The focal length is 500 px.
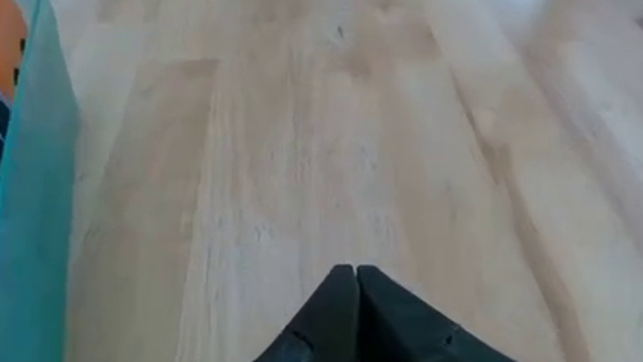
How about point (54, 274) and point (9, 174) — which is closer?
point (9, 174)

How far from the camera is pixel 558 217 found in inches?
8.43

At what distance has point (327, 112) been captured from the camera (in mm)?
267

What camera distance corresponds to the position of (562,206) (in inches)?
8.62

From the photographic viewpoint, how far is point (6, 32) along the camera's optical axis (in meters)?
0.192

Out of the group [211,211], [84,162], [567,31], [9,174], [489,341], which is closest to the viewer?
[9,174]

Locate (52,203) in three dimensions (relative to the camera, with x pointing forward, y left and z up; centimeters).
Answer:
(19.0, 10.5, -0.9)

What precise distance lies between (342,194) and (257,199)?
3.9 cm

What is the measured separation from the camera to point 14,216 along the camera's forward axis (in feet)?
0.483

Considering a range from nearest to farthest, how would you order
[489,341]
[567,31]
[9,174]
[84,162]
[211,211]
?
[9,174], [489,341], [211,211], [84,162], [567,31]

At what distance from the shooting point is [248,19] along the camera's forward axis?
13.35 inches

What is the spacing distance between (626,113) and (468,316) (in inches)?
6.34

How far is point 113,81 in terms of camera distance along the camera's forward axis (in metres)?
0.287

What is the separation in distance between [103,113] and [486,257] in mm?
208

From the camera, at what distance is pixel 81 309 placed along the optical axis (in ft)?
0.598

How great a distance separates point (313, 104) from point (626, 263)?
0.164 m

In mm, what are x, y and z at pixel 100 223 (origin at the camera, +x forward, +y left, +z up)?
(212, 96, -19)

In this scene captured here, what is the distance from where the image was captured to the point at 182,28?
33.1cm

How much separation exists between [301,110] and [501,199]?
0.112 metres

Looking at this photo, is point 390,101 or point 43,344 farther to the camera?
point 390,101

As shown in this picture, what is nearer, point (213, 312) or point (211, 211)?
point (213, 312)

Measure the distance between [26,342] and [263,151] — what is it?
0.441 feet

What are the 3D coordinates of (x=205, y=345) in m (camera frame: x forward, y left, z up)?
(0.172, 0.041, -0.058)
